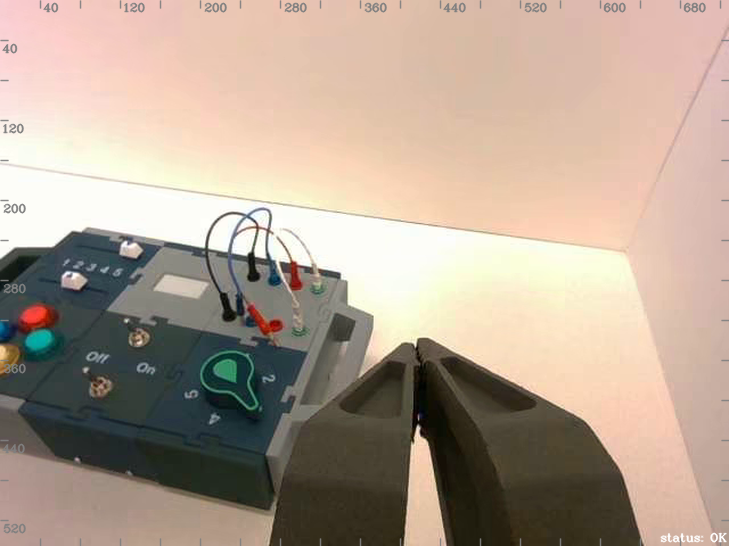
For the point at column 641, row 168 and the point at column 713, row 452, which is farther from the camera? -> point at column 641, row 168
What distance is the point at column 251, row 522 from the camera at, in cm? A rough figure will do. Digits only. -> 40
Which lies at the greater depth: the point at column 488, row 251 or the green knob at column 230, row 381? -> point at column 488, row 251
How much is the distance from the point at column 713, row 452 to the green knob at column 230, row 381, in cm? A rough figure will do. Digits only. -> 42
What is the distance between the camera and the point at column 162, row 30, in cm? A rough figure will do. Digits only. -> 62
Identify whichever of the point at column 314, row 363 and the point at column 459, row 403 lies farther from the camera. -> point at column 314, row 363
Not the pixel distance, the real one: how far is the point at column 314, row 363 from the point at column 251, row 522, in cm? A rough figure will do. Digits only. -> 14
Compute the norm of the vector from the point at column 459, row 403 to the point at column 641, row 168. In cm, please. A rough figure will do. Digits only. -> 62
